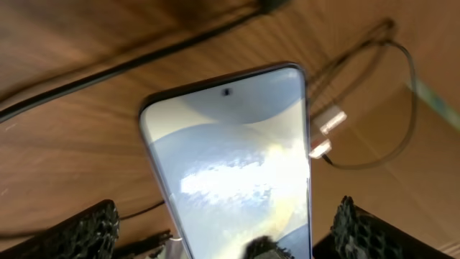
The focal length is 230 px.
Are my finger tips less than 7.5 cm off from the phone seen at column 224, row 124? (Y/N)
Y
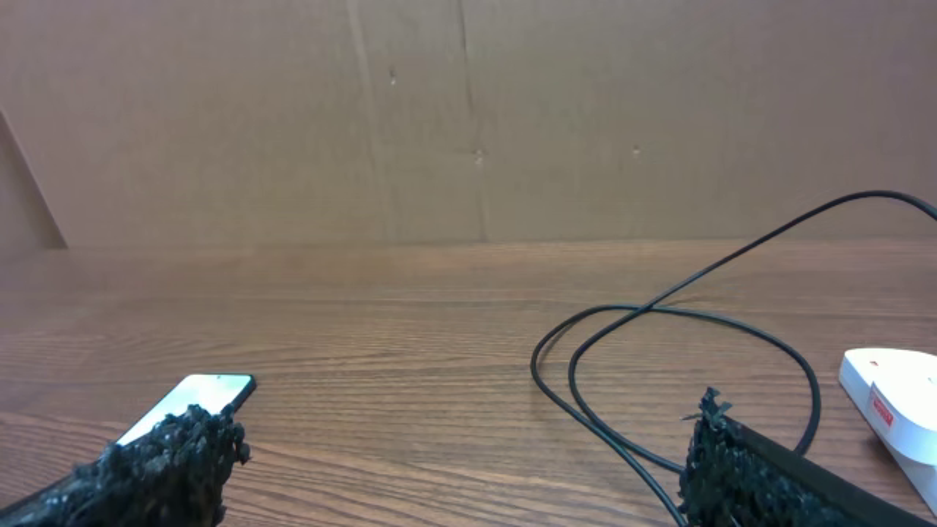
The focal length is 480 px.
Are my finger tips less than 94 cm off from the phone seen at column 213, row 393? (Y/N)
Y
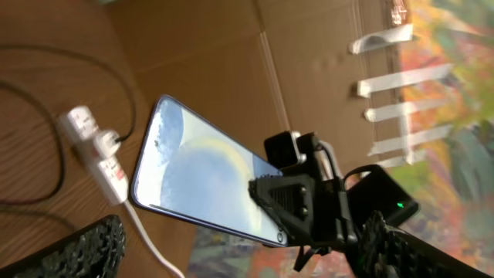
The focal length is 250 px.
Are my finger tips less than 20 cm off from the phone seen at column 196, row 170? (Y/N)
Y
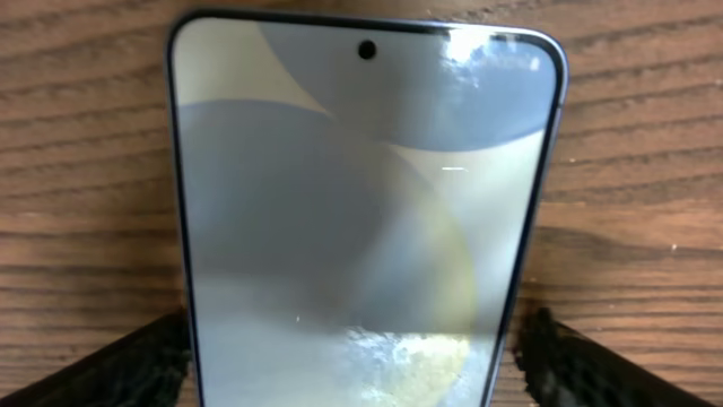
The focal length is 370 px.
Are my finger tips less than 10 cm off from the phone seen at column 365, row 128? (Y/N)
Y
